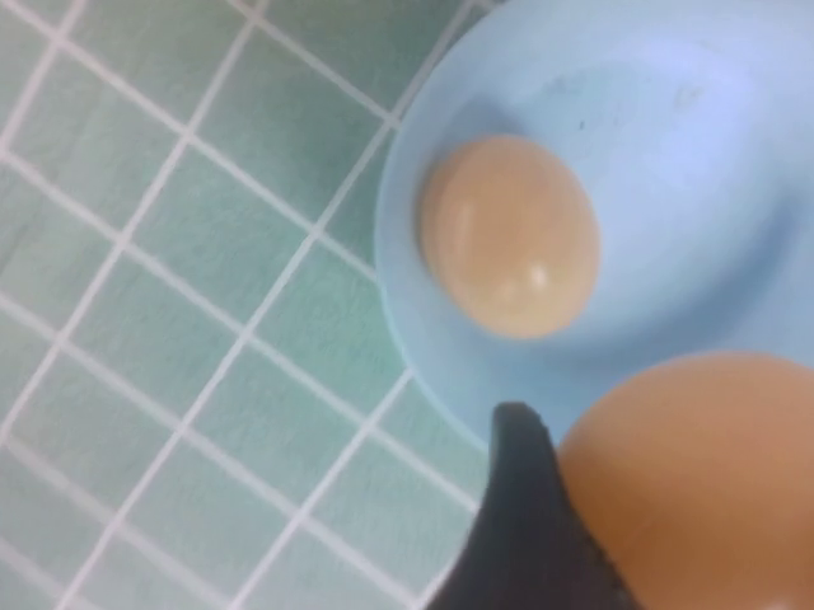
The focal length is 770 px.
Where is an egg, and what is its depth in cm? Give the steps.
Location: (506, 223)
Opposite edges: (450, 156), (574, 317)
Size in the image = sqrt((574 - 450)^2 + (317 - 156)^2) = 203 px
Physical size ≈ 5.0 cm
Depth = focal length * physical size / size in the image = 770 * 5.0 / 203 = 19.0 cm
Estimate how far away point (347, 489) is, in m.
0.24
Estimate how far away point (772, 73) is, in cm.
19.1
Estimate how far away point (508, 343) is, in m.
0.22
